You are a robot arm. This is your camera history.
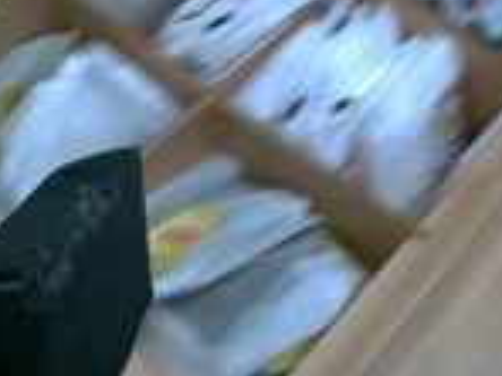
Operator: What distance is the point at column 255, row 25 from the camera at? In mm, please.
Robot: About 225 mm
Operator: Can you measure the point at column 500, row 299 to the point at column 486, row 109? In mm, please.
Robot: About 71 mm
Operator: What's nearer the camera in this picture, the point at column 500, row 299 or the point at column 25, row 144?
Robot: The point at column 25, row 144
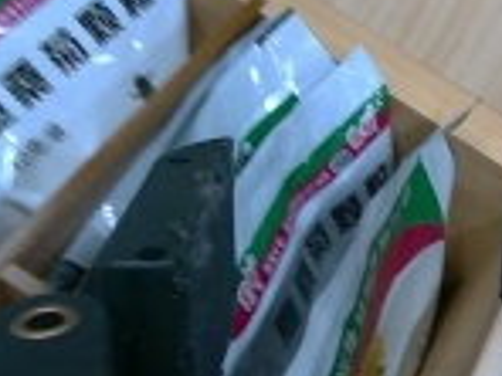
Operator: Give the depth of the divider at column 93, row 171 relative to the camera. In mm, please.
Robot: About 122 mm
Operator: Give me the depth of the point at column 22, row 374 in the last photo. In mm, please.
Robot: About 66 mm
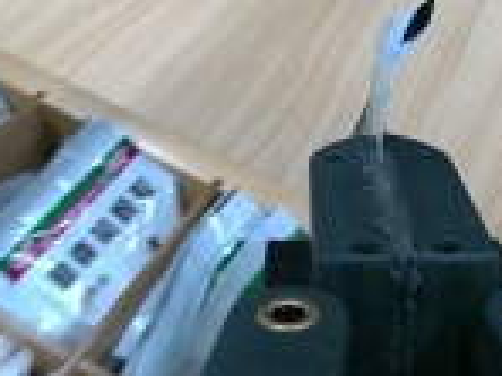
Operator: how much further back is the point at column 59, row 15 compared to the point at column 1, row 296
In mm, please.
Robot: About 187 mm
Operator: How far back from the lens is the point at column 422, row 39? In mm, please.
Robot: About 400 mm
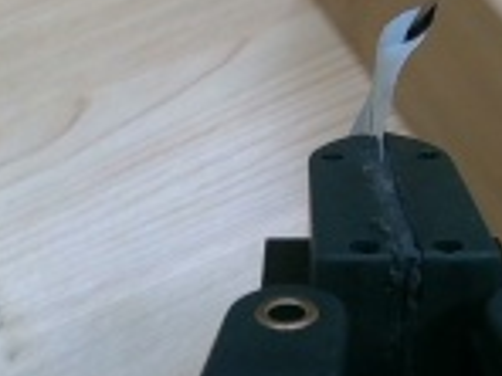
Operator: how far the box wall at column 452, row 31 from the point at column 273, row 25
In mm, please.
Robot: About 88 mm
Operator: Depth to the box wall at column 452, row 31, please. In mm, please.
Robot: About 221 mm
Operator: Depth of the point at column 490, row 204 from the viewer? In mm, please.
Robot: About 234 mm
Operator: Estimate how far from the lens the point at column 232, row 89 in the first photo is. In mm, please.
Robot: About 211 mm
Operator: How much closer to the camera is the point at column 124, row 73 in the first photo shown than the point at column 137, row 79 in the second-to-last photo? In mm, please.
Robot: 151 mm
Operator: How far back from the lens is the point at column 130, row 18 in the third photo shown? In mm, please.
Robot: About 397 mm
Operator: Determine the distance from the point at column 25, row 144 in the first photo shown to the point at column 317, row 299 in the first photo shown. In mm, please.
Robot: About 92 mm
